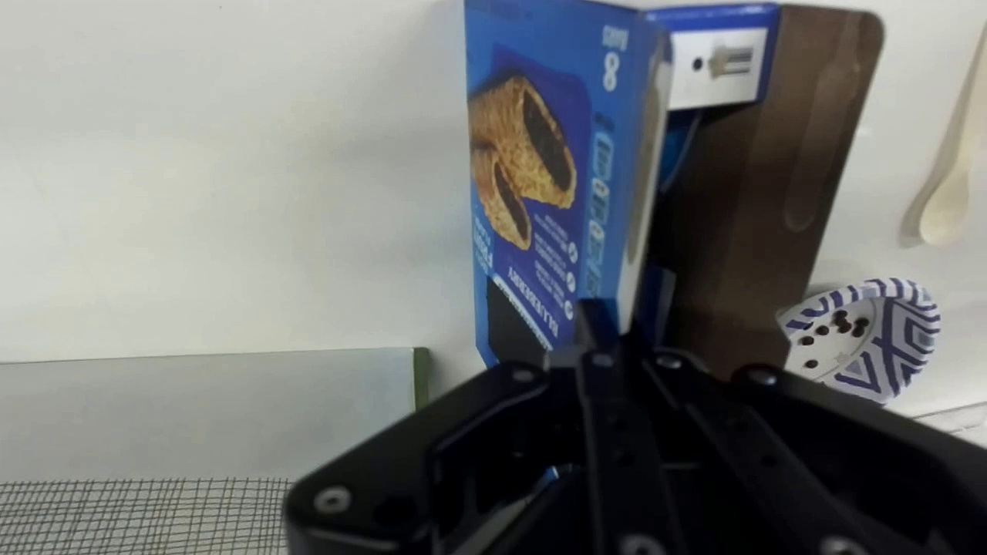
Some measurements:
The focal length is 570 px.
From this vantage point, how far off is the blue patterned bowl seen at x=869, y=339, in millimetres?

439 mm

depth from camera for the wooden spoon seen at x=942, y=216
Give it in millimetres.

380 mm

